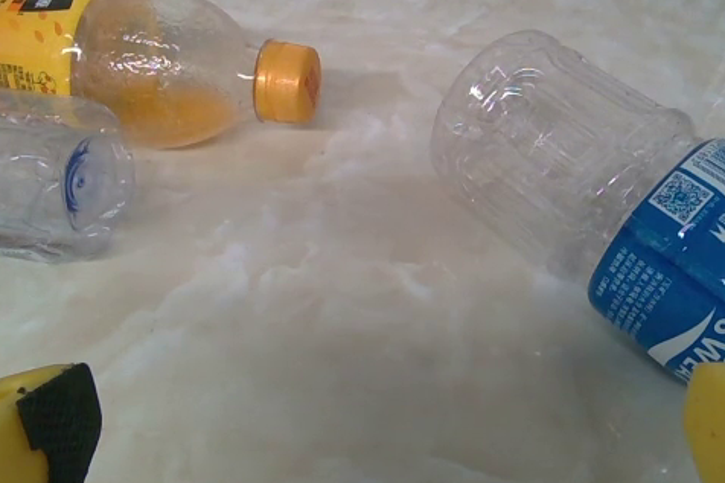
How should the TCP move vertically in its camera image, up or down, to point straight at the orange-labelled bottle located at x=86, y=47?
Up.
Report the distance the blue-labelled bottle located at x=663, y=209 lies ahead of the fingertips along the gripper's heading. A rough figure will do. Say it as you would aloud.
Sixty-six millimetres.
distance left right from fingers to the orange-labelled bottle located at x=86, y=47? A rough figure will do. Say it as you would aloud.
One hundred eight millimetres to the left.
